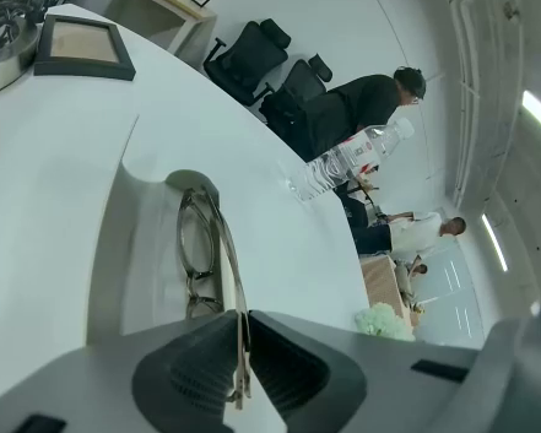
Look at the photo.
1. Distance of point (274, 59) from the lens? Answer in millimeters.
1515 mm
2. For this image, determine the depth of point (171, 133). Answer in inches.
6.8 in
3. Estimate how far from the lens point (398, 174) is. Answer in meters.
3.316 m
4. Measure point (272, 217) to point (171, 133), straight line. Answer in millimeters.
168 mm
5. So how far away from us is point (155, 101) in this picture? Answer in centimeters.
17.1 cm
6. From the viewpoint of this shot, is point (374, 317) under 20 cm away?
No
